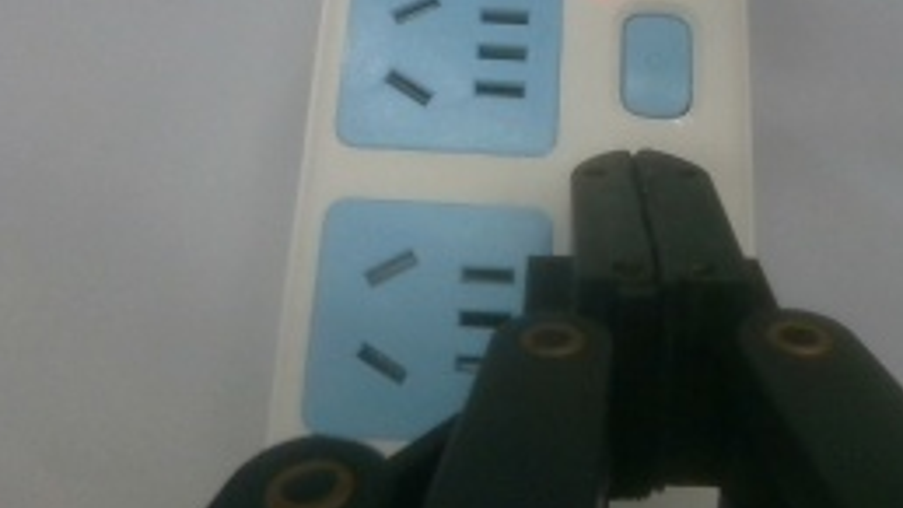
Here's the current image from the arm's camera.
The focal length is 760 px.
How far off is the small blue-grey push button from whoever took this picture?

12.5 centimetres

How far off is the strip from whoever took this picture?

12.1 centimetres

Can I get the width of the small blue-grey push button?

1.2 centimetres

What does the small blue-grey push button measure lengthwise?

1.8 centimetres

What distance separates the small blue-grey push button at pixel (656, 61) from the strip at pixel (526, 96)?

2.2 centimetres

